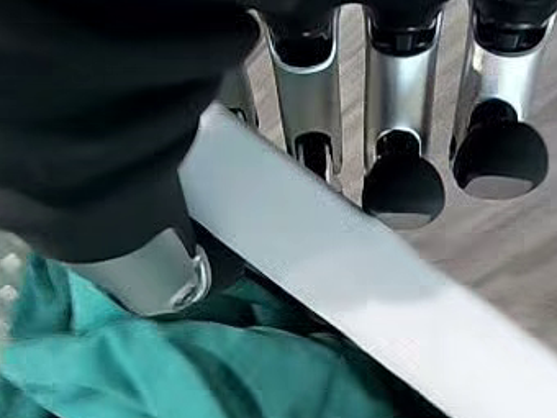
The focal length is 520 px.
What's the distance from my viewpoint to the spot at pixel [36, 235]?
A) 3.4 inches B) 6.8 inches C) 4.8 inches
A)
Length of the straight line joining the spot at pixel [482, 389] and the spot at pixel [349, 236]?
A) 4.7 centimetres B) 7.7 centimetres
A)
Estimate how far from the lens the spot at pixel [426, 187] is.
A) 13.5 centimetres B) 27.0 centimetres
A)
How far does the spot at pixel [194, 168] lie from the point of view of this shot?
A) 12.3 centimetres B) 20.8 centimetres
A)
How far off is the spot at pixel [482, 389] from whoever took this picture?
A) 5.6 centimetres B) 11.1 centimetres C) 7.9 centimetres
B)
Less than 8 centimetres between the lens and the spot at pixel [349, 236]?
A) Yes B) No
B)
